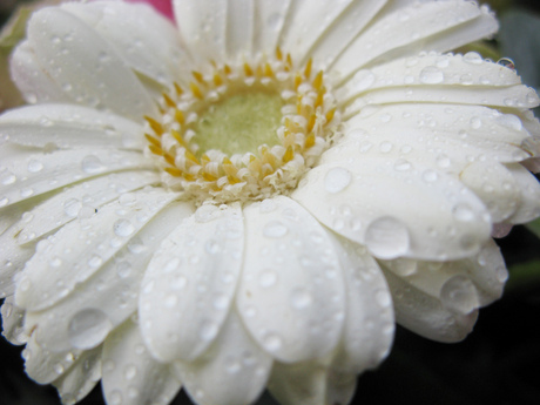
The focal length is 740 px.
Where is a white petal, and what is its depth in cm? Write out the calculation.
Location: (396, 209)
Edge pixels: (302, 186), (490, 230)
Span in the image = sqrt((490 - 302)^2 + (230 - 186)^2) = 193 px
Actual span: about 2.3 cm
Depth = focal length * actual span / span in the image = 740 * 2.3 / 193 = 8.8 cm
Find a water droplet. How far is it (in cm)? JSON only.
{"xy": [387, 237], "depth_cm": 8.6}
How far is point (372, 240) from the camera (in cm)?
8.6
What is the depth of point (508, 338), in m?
0.13
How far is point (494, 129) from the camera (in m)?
0.09
